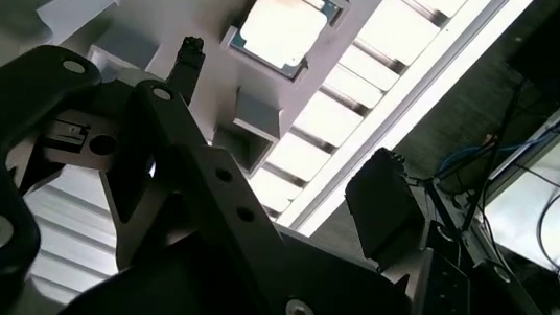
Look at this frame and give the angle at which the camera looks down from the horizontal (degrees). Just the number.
53
